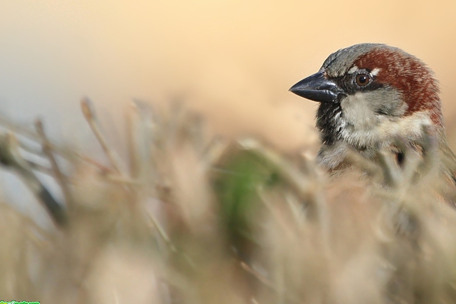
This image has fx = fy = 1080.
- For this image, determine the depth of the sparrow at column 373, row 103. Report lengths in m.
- About 0.248 m
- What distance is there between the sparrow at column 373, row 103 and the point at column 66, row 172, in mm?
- About 104 mm
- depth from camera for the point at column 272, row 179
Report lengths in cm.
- About 15.9 cm
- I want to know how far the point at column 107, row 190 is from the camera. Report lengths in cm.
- About 15.4 cm
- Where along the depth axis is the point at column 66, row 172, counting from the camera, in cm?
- About 15.6 cm
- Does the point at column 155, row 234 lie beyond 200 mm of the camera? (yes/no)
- No
